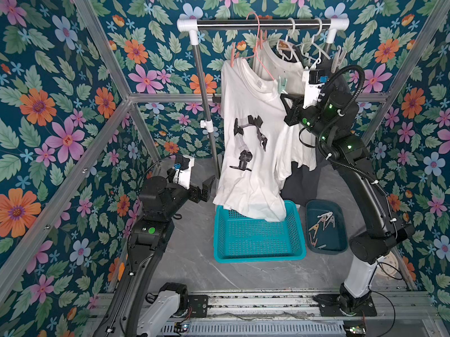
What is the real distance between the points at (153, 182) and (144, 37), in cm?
62.4
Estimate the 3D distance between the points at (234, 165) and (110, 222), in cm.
57.9
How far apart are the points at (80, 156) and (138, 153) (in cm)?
38.2
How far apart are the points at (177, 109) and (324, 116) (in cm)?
76.1
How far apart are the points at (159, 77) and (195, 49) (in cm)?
36.8
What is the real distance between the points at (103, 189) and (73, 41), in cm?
51.6
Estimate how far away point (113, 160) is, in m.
0.888
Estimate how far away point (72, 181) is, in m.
0.631
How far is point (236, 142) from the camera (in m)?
0.900
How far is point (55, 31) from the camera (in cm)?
61.5
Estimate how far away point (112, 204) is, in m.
0.883
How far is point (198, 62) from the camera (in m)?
0.628
